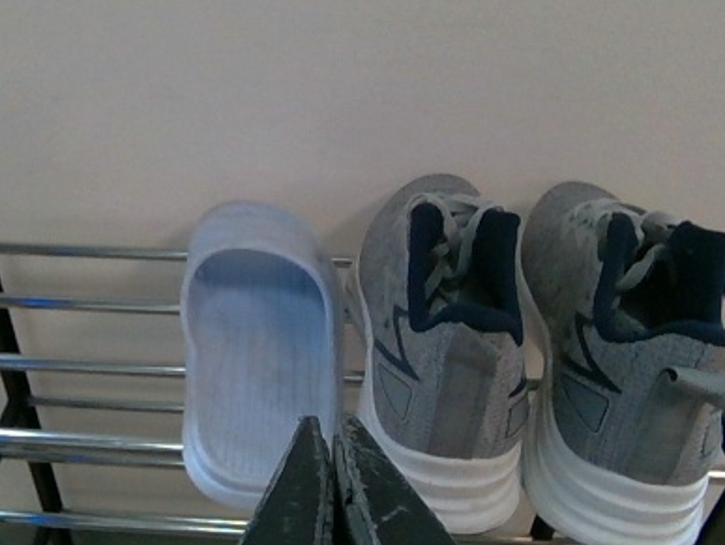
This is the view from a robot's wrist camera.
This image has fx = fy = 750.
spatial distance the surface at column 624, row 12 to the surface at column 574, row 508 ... 293 mm
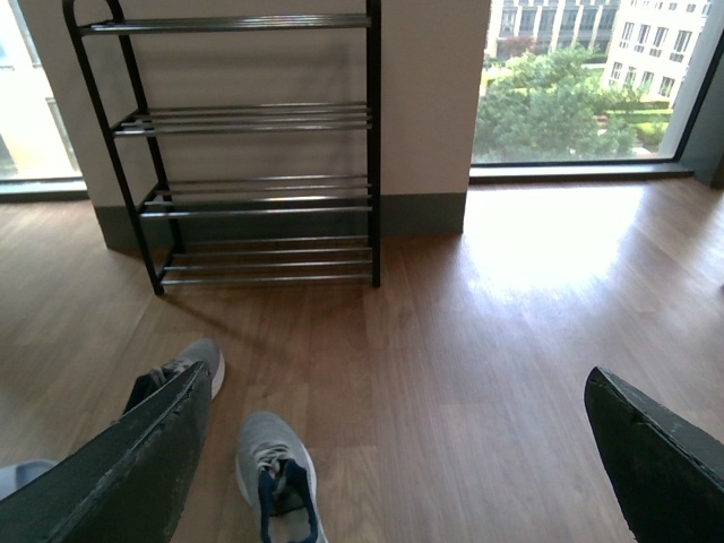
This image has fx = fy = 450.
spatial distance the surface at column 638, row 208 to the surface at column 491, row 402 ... 967 mm
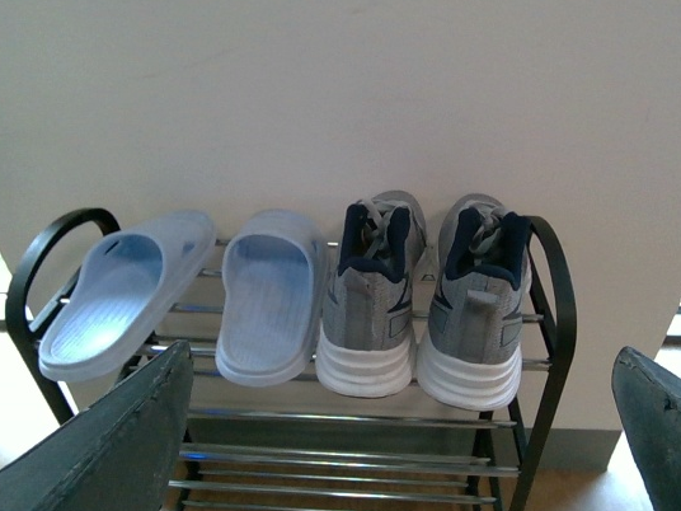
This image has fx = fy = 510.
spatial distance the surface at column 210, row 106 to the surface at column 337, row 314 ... 276 mm
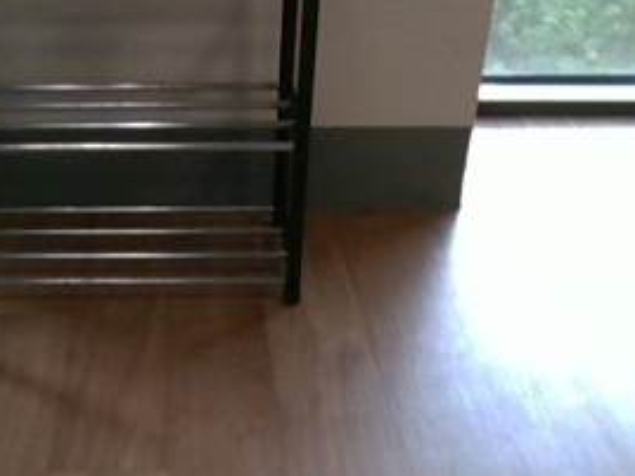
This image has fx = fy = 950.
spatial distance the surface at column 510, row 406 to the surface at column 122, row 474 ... 388 mm
